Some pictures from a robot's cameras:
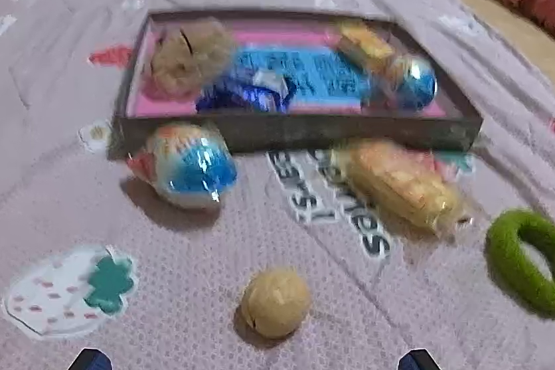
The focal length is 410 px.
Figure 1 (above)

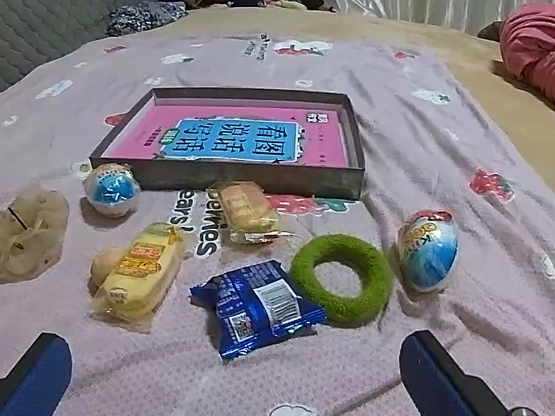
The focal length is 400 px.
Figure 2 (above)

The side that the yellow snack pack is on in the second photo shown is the left.
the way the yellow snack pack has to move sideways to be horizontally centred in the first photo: left.
